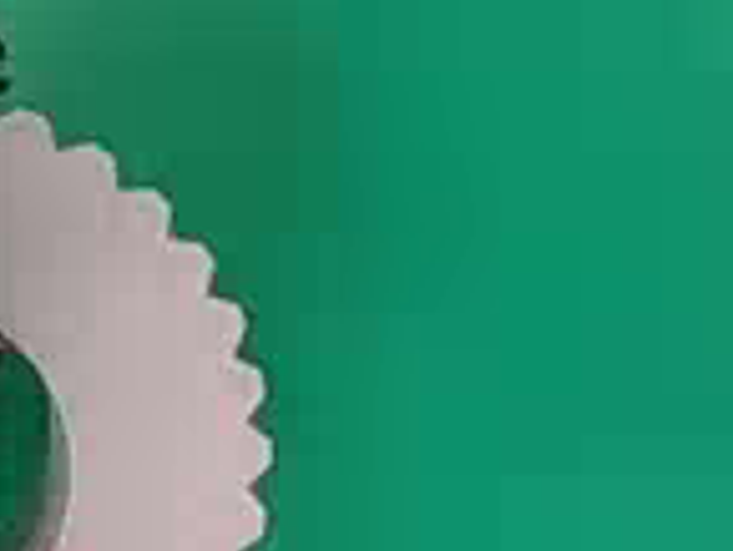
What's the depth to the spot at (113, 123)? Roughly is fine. 10 in
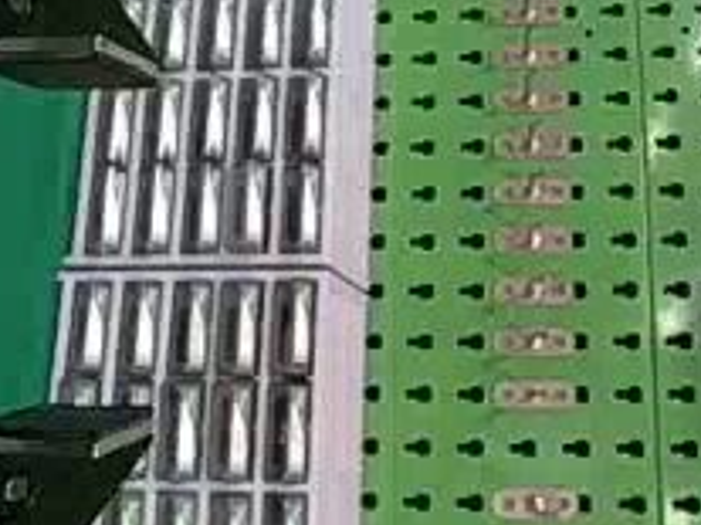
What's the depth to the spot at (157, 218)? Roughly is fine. 25 in
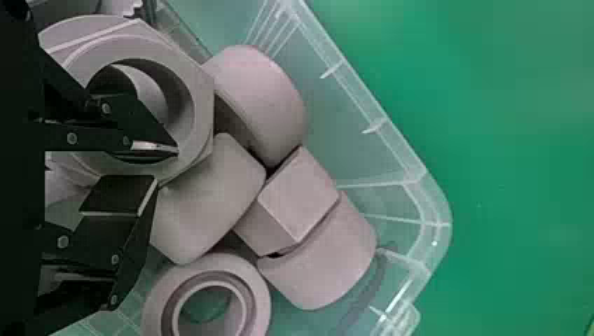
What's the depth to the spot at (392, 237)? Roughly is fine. 10 in
